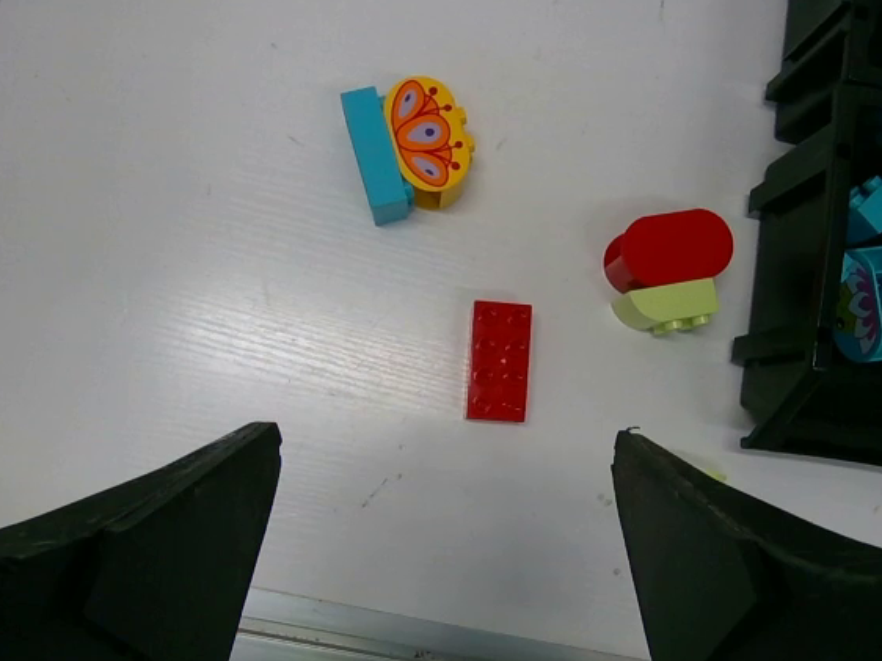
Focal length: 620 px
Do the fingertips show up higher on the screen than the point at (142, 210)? No
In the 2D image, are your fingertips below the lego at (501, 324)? Yes
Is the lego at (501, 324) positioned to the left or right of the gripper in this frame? Right
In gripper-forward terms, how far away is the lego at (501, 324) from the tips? 14.7 cm
